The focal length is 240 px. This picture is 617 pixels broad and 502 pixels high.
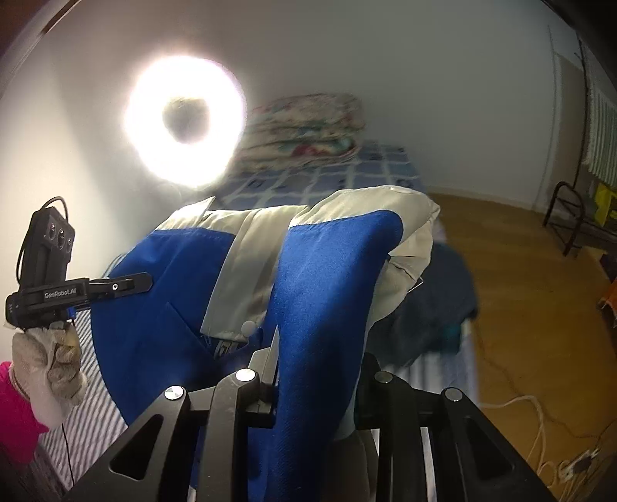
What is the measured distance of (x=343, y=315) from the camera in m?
0.079

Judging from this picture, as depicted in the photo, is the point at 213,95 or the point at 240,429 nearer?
the point at 240,429

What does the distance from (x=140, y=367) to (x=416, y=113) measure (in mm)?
1632

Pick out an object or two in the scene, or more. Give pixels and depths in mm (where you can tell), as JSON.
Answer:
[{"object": "folded quilt", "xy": [305, 128], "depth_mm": 919}, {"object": "jacket", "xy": [332, 270]}, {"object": "dark blue garment", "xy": [436, 309], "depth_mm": 303}, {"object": "lit ring light", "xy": [185, 120]}]

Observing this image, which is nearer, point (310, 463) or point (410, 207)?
point (310, 463)

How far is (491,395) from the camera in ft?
1.586

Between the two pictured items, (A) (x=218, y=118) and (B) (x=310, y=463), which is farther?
(A) (x=218, y=118)

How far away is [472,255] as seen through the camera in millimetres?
933

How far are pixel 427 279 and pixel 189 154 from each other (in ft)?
1.925

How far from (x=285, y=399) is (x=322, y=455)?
0.91 inches

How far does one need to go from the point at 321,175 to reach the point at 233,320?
873mm

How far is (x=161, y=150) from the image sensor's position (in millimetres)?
463

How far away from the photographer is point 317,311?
8.4cm

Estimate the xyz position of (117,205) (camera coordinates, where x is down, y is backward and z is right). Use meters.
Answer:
(-0.221, -0.661, -0.683)

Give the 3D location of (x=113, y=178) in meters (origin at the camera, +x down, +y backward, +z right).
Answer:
(-0.315, -0.616, -0.687)

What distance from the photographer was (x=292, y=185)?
0.877 meters

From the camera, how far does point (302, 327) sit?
0.084 m

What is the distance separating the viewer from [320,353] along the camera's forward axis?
0.074 m
